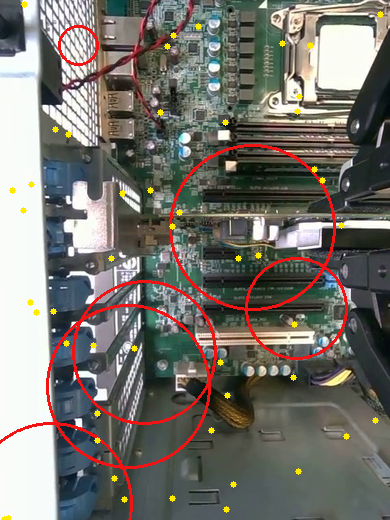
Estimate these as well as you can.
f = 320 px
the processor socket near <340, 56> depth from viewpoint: 22.0 cm
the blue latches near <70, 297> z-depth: 11.3 cm
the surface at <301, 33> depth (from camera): 22.1 cm
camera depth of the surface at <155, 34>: 21.5 cm
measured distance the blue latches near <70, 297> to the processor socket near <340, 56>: 23.7 cm
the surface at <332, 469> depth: 16.0 cm
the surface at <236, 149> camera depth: 22.2 cm
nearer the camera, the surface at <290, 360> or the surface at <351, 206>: the surface at <351, 206>
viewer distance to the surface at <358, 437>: 18.4 cm
